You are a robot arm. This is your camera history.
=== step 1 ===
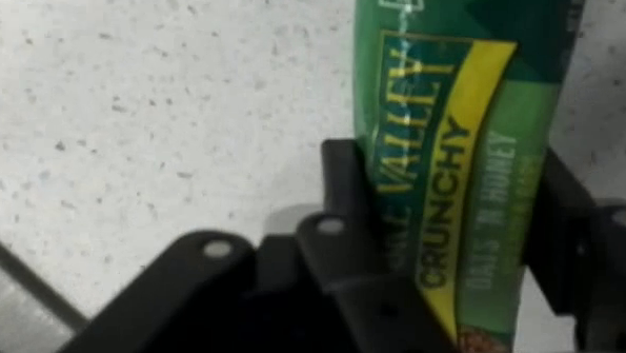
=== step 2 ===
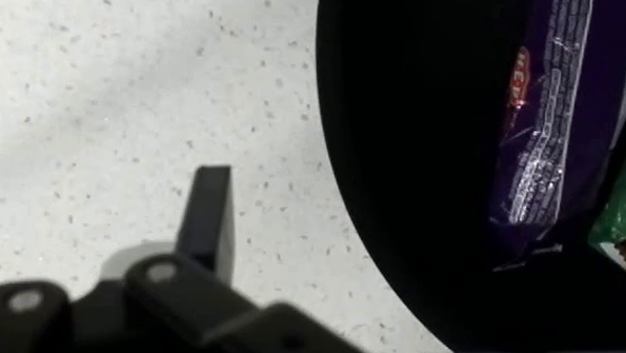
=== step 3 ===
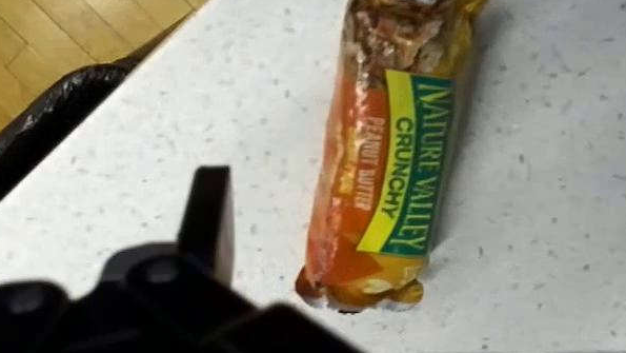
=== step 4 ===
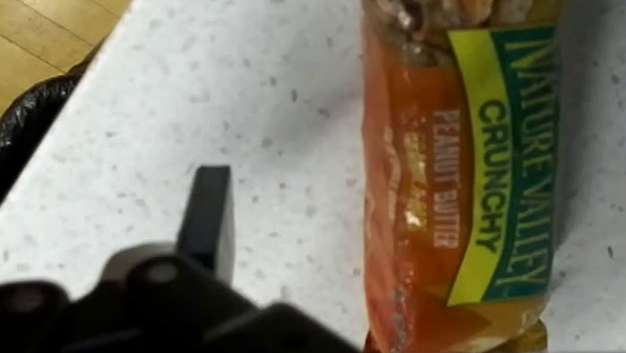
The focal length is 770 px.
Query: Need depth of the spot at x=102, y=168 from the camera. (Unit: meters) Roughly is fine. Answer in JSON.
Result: {"estimate_m": 0.19}
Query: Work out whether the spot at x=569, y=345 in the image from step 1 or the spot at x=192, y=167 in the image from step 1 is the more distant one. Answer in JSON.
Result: {"estimate": "spot at x=569, y=345 in the image from step 1"}
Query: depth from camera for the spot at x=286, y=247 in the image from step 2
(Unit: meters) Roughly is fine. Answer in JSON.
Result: {"estimate_m": 0.31}
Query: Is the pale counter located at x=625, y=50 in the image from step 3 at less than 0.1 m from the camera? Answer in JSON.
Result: {"estimate": false}
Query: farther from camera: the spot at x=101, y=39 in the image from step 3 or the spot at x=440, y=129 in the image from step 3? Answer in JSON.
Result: {"estimate": "spot at x=101, y=39 in the image from step 3"}
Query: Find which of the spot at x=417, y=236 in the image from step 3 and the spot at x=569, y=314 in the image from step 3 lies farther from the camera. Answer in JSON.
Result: {"estimate": "spot at x=569, y=314 in the image from step 3"}
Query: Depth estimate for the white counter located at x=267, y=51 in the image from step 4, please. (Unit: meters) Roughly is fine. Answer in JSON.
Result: {"estimate_m": 0.17}
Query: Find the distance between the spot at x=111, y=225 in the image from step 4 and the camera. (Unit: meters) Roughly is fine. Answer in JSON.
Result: {"estimate_m": 0.19}
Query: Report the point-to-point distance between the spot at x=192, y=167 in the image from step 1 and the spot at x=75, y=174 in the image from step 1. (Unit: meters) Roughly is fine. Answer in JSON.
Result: {"estimate_m": 0.04}
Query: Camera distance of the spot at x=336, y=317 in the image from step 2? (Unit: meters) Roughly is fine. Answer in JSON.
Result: {"estimate_m": 0.33}
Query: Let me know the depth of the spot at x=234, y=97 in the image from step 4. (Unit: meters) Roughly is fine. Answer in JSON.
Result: {"estimate_m": 0.18}
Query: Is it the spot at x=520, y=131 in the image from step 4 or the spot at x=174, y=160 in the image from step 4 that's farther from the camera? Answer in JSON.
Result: {"estimate": "spot at x=174, y=160 in the image from step 4"}
